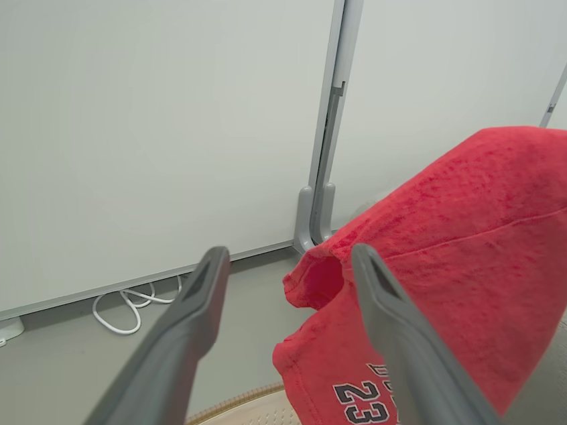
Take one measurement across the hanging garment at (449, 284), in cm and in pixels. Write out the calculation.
Real size ~ 13.5 cm
Edge pixels: (387, 196), (522, 386)
Apparent size = sqrt((522 - 387)**2 + (386 - 196)**2) = 233 px
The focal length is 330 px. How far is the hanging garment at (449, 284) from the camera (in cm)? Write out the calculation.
Depth = focal length * real size / apparent size = 330 * 13.5 / 233 = 19.1 cm
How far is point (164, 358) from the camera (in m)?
0.07
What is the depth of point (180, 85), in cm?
59.1
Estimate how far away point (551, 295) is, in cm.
16.8
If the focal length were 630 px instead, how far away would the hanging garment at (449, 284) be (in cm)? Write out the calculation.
Depth = focal length * real size / apparent size = 630 * 13.5 / 233 = 36.5 cm
